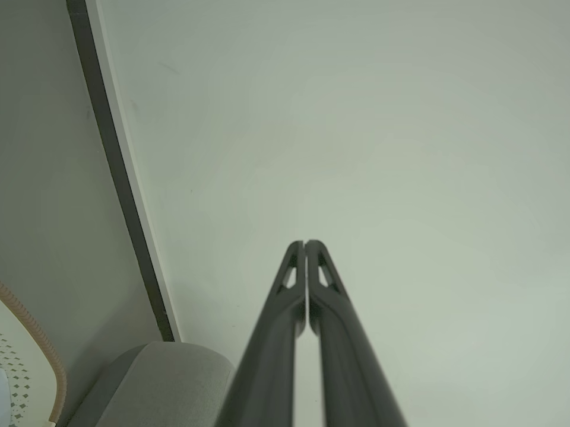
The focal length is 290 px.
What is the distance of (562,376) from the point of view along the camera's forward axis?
3.102ft

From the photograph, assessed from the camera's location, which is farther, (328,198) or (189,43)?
(328,198)

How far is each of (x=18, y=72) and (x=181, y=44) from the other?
290 millimetres

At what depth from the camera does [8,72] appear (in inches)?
19.20

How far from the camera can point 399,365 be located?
99.1 cm

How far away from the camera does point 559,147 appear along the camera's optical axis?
24.78 inches

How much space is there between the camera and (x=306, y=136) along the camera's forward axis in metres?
0.68

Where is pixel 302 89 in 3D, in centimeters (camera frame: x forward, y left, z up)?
(63.8, -3.9, 27.0)

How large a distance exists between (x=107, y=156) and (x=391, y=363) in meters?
1.10

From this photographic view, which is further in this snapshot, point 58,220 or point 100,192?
point 100,192

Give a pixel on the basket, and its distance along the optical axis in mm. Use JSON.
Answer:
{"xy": [8, 321], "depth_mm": 366}

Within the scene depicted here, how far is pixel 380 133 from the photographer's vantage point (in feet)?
2.17

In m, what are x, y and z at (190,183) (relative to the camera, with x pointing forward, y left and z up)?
(0.754, 0.240, 0.076)

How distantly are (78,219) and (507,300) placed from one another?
1184 mm

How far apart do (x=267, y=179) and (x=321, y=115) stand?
0.653 feet

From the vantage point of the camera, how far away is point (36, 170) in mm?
547

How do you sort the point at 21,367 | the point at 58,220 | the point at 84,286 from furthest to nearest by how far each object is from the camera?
the point at 84,286 → the point at 58,220 → the point at 21,367

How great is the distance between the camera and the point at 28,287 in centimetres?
52.5
